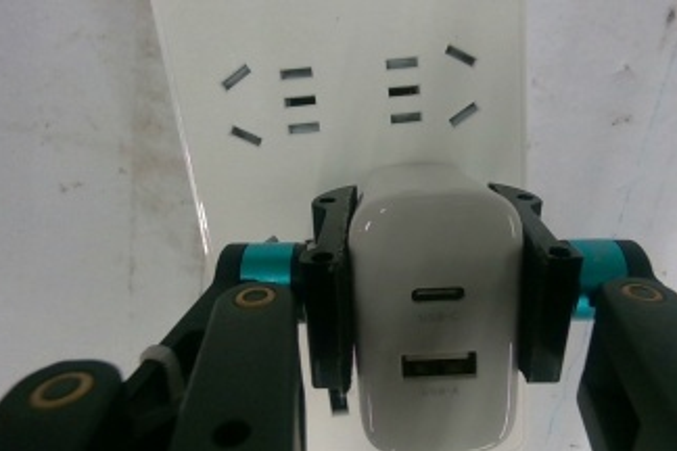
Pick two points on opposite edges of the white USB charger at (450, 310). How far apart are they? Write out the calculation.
True size ≈ 3.1 cm
Edges: (356, 310), (517, 310)
Apparent size = 517 - 356 = 161 px
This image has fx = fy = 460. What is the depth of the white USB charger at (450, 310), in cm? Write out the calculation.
Depth = focal length · true size / apparent size = 460 · 3.1 / 161 = 8.9 cm
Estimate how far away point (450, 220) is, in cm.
8.3
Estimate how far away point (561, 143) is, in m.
0.146
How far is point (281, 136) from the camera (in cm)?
11.3
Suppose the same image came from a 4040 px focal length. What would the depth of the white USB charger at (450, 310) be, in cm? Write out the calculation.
Depth = focal length · true size / apparent size = 4040 · 3.1 / 161 = 77.8 cm
